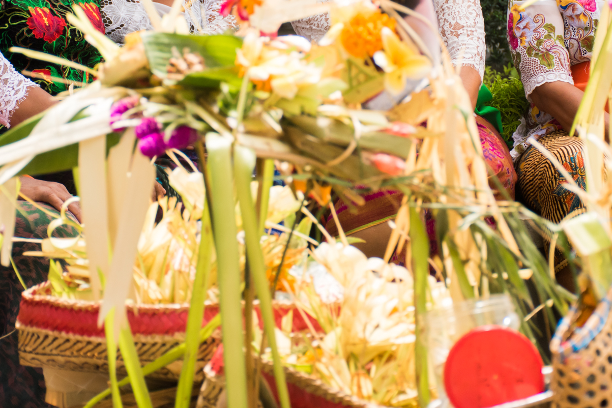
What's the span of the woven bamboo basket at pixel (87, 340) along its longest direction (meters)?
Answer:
Approximately 0.31 meters.
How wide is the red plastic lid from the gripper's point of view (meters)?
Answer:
Looks like 0.13 meters.
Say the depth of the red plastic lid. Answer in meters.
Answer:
The red plastic lid sits about 1.85 meters away.
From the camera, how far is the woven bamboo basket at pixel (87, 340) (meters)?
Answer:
About 2.13 meters.
